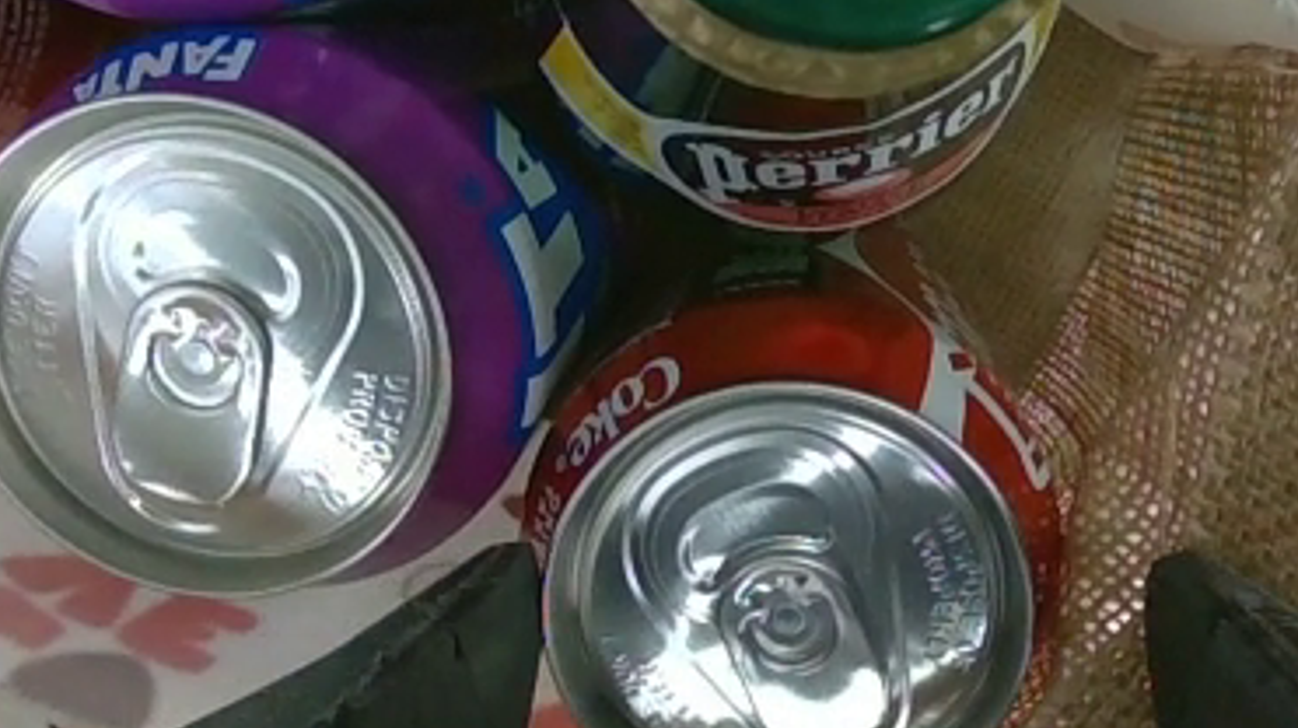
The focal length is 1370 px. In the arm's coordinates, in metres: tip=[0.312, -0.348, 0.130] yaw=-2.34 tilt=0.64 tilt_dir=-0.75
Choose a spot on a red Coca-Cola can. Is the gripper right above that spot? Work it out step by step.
Red Coca-Cola can: at (795, 516)
Where the gripper would land: (848, 587)
Gap right in the image ≈ -0.005 m
Gap up in the image ≈ 0.010 m
Image right, in the arm's axes = (cos(yaw), sin(yaw)) = (cos(-2.34), sin(-2.34)) = (-0.696, -0.718)
Image up, in the arm's axes = (-sin(yaw), cos(yaw)) = (0.718, -0.696)
Move = gap right × image right + gap up × image up = -0.005 × (-0.696, -0.718) + 0.010 × (0.718, -0.696) = (0.011, -0.003) m
Target = tip + move = (0.312, -0.348) + (0.011, -0.003) = (0.323, -0.351) m
Length of the move = √(0.011² + (-0.003)²) = 0.011 m
Lined up (within 0.02 m)? 0.011 < 0.02, so yes
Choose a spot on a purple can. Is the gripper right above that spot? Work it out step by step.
Purple can: at (274, 288)
Where the gripper would land: (848, 587)
Gap right in the image ≈ -0.057 m
Gap up in the image ≈ 0.034 m
Image right, in the arm's axes = (cos(yaw), sin(yaw)) = (cos(-2.34), sin(-2.34)) = (-0.696, -0.718)
Image up, in the arm's axes = (-sin(yaw), cos(yaw)) = (0.718, -0.696)
Move = gap right × image right + gap up × image up = -0.057 × (-0.696, -0.718) + 0.034 × (0.718, -0.696) = (0.064, 0.017) m
Target = tip + move = (0.312, -0.348) + (0.064, 0.017) = (0.376, -0.331) m
Length of the move = √(0.064² + 0.017²) = 0.066 m
Lined up (within 0.02 m)? 0.066 ≥ 0.02, so no
